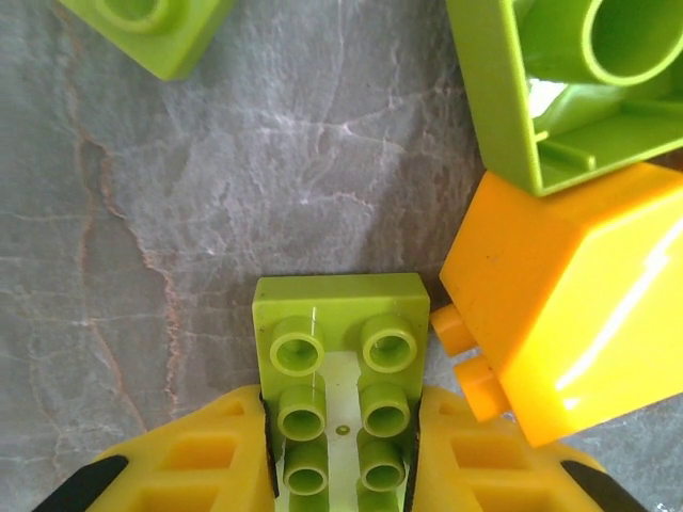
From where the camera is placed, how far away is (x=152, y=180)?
74 millimetres

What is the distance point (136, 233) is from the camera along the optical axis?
0.256ft

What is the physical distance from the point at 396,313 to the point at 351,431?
30 millimetres

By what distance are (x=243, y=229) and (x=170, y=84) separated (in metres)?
0.03

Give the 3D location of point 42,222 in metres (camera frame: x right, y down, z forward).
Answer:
(-0.054, -0.006, 0.076)

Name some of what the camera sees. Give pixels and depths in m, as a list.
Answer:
- orange block (566,309): 0.051 m
- studded green brick (339,320): 0.076 m

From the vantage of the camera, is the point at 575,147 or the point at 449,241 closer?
the point at 575,147

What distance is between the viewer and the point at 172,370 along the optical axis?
3.60 inches

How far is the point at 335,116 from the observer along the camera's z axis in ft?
0.23

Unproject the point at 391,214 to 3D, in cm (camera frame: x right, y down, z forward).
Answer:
(1.0, -0.8, 7.9)

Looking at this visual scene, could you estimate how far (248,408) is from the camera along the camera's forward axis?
0.265 ft

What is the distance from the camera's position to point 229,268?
0.268 ft

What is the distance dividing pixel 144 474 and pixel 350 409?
0.131ft

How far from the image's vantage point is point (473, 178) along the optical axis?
0.08 meters

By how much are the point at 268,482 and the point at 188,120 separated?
62mm

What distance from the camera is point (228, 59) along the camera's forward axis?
0.07 meters
